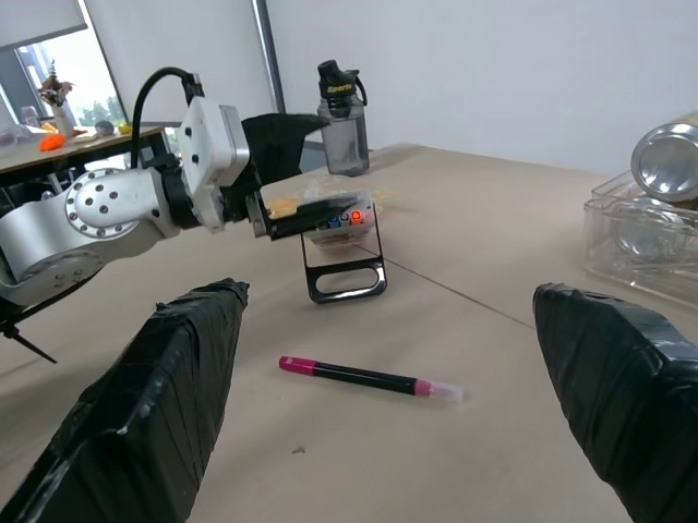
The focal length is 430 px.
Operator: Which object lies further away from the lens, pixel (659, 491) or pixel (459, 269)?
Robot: Pixel (459, 269).
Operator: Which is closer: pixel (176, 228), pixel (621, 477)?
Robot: Pixel (621, 477).
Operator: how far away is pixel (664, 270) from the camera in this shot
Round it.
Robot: 34 cm.
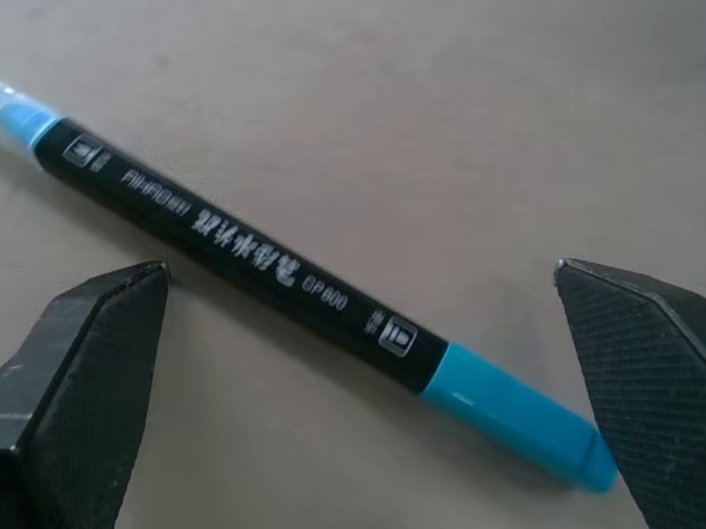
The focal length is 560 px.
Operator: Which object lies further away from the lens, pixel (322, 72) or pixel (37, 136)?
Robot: Pixel (322, 72).
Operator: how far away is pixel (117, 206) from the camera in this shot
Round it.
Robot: 10 cm.
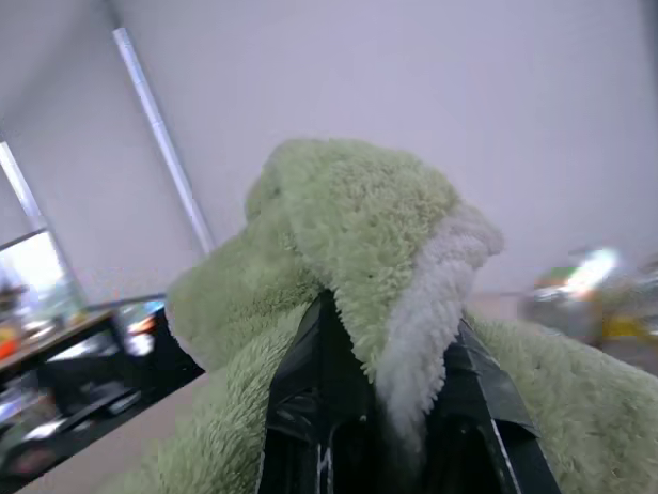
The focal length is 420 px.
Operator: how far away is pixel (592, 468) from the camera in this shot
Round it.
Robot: 8 cm.
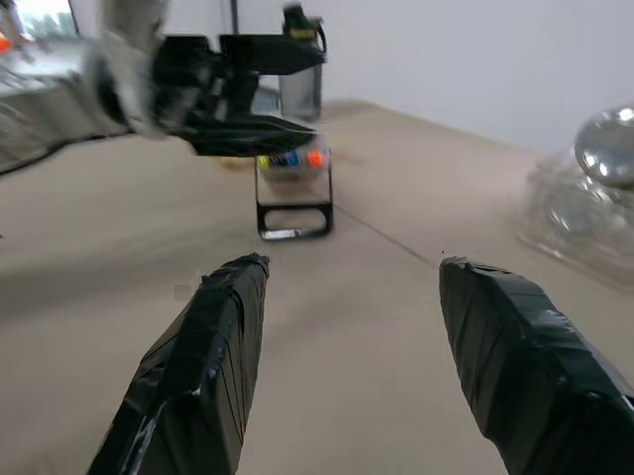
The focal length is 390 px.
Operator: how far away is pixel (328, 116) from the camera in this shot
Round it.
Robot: 77 cm.
